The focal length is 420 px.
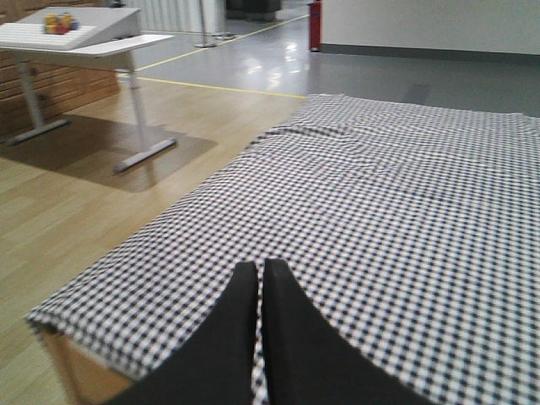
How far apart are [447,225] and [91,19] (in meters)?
2.13

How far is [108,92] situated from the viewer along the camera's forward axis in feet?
12.06

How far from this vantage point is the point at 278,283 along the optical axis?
0.332ft

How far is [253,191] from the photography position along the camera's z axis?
1.09 meters

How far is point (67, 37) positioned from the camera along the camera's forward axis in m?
2.16

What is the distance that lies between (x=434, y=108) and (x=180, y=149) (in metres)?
1.57

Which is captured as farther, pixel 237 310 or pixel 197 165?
pixel 197 165

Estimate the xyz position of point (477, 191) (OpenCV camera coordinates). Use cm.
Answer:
(53.8, 1.5, 104.5)

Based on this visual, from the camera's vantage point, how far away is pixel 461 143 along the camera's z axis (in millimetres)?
1306

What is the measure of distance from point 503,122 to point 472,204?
622 millimetres

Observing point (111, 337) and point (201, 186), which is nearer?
point (111, 337)

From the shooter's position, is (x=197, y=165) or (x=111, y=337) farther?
(x=197, y=165)

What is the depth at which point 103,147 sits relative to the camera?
2.70 meters

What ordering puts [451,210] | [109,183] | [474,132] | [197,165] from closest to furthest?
[451,210]
[474,132]
[109,183]
[197,165]

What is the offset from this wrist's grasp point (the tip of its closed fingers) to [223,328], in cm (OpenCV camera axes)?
(-0.8, -0.2, -3.8)

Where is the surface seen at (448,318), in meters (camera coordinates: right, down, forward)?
(0.305, 0.218, 0.687)

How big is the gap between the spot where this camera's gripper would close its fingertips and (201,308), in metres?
0.65

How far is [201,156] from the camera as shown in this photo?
2.54 meters

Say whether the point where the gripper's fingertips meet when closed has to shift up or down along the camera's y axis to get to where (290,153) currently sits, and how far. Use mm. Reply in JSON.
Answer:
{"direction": "up", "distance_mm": 126}

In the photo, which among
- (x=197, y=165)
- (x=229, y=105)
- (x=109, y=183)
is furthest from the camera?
(x=229, y=105)

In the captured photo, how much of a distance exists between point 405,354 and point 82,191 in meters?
1.74

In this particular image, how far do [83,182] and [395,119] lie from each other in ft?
5.31

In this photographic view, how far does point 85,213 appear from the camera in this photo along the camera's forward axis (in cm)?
180.6

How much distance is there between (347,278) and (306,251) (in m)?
0.11

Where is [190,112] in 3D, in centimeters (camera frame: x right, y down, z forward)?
(-56.0, -57.2, 329.5)

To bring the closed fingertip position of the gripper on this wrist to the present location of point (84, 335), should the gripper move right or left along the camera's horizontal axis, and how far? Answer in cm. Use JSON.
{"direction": "left", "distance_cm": 29.9}

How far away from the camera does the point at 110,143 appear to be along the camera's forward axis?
2.75 metres
